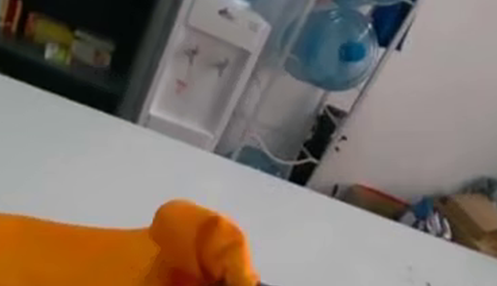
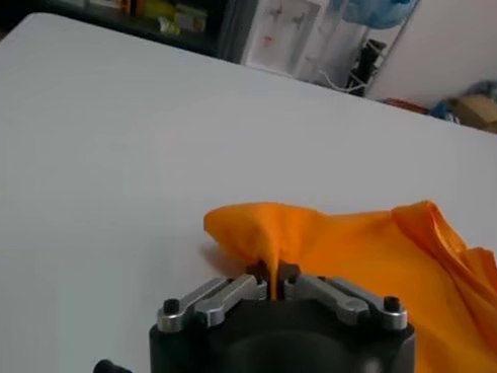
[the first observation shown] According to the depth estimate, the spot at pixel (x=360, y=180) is 2.20 metres from the camera.
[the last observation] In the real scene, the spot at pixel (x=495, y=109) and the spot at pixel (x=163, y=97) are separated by 2.36 metres, point to point.
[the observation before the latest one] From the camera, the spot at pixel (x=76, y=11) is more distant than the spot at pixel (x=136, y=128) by 1.09 metres.
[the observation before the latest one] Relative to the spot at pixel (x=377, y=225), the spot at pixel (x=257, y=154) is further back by 1.20 metres.
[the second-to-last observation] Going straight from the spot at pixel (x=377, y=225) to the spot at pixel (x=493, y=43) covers 1.68 metres.
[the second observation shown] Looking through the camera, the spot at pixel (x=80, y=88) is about 0.37 metres away.
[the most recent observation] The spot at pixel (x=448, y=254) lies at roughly 0.30 metres from the camera.
